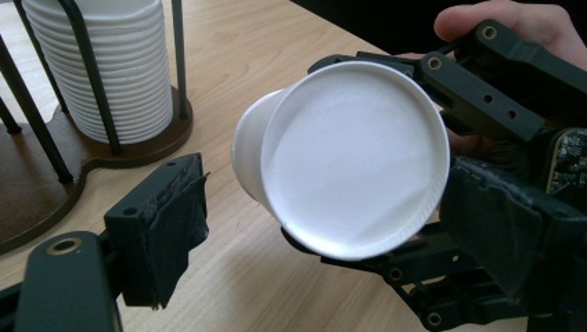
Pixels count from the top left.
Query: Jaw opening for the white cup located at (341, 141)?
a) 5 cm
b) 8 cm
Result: a)
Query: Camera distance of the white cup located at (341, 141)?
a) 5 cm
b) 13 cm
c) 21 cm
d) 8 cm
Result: d)
